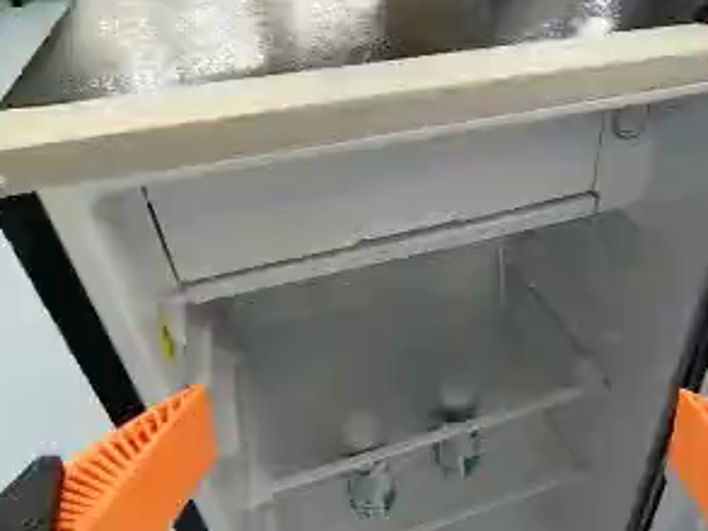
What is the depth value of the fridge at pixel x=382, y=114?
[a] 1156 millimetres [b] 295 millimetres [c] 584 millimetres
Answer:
[b] 295 millimetres
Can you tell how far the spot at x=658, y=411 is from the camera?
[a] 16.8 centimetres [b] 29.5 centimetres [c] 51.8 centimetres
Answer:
[c] 51.8 centimetres
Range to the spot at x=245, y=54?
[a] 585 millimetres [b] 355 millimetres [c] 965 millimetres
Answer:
[b] 355 millimetres
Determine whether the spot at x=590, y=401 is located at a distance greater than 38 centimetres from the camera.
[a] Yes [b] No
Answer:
[a] Yes
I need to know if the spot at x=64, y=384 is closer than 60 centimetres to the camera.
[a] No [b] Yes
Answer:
[a] No
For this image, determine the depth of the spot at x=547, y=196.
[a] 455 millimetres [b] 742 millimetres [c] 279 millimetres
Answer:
[a] 455 millimetres
